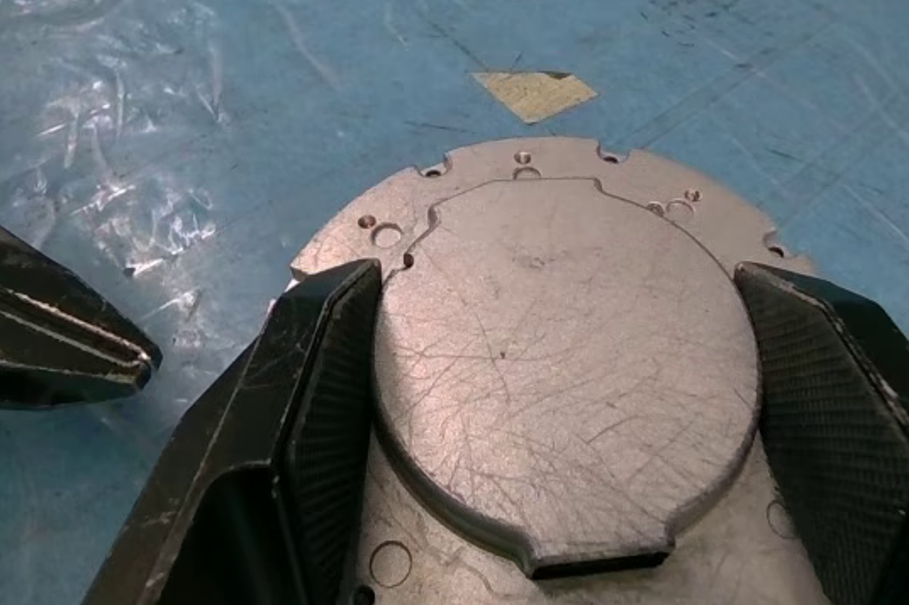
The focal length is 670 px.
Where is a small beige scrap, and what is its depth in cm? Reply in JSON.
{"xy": [536, 95], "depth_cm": 19.9}
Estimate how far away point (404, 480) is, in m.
0.09
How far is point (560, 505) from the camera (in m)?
0.08
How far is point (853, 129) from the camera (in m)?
0.19
